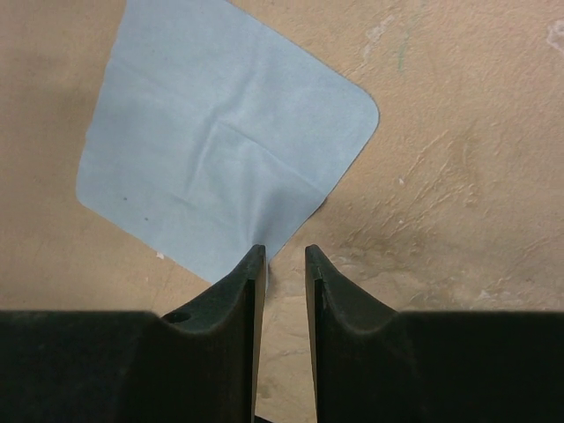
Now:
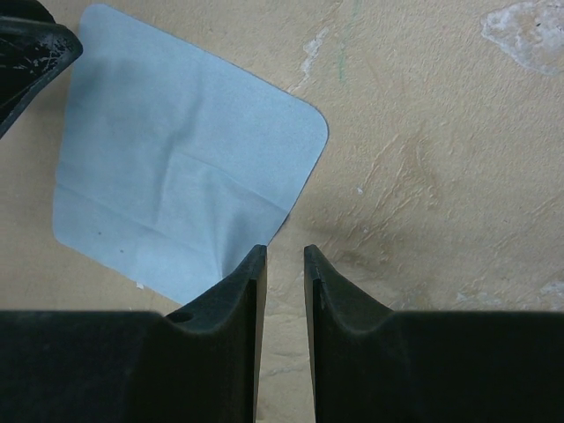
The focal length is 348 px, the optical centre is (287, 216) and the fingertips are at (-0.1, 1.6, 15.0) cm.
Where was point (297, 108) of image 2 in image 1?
[351, 93]
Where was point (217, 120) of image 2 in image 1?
[267, 96]
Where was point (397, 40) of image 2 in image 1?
[462, 37]
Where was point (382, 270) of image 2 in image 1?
[411, 261]
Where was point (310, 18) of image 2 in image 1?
[377, 4]
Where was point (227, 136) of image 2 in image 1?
[275, 113]
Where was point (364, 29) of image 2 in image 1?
[430, 21]
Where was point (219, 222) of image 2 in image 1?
[255, 199]
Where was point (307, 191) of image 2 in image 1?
[348, 177]
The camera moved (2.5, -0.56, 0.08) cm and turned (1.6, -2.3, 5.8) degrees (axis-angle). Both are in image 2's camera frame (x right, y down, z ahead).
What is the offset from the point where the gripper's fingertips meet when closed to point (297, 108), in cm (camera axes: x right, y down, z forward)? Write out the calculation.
Match in image 1: (351, 93)
Lens distortion: small
Corrected for the turn = (351, 93) rotated by (-1.6, 2.3, -5.8) degrees = (353, 96)
Disparity in x = 353 - 297 = 56 px
Pixels from centre = 353 - 287 = 66 px
Depth = (focal length · move right - pixels from centre · move ahead) / disparity = (348 · 2.5 - 66 · 0.08) / 56 = (870 - 5.28) / 56 = 864.72 / 56 = 15.4 cm
Right of the camera = (x - centre x) · depth / focal length = (297 - 287) · 15.4 / 348 = 0.4 cm
Down from the camera = (y - centre y) · depth / focal length = (108 - 216) · 15.4 / 348 = -4.8 cm
From the fingertips = (right, down, depth) - fingertips = (0.4, -4.8, 15.4) - (-0.1, 1.6, 15.0) = (0.5, -6.4, 0.4) cm
Between the fingers? no
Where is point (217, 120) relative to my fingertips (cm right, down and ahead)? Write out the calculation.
Match in image 1: (267, 96)
Lens distortion: small
Corrected for the turn = (267, 96) rotated by (-1.6, 2.3, -5.8) degrees = (270, 109)
Disparity in x = 270 - 217 = 53 px
Pixels from centre = 270 - 287 = -17 px
Depth = (focal length · move right - pixels from centre · move ahead) / disparity = (348 · 2.5 - (-17) · 0.08) / 53 = (870 - (-1.36)) / 53 = 871.36 / 53 = 16.4 cm
Right of the camera = (x - centre x) · depth / focal length = (217 - 287) · 16.4 / 348 = -3.3 cm
Down from the camera = (y - centre y) · depth / focal length = (120 - 216) · 16.4 / 348 = -4.5 cm
From the fingertips = (right, down, depth) - fingertips = (-3.3, -4.5, 16.4) - (-0.1, 1.6, 15.0) = (-3.2, -6.1, 1.4) cm
Between the fingers? no
